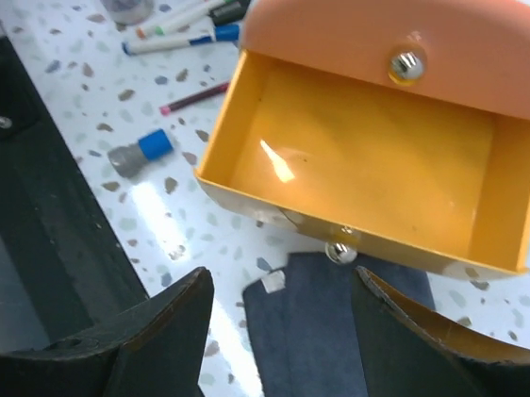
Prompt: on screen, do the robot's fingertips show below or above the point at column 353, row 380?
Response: In the 2D image, the robot's fingertips are above the point at column 353, row 380.

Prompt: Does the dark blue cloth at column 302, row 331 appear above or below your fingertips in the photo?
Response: The dark blue cloth at column 302, row 331 appears below the fingertips in the photo.

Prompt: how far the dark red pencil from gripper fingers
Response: The dark red pencil is 35.3 centimetres away.

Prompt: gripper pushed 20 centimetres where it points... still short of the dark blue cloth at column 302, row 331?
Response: No.

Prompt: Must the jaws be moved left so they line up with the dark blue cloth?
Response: No.

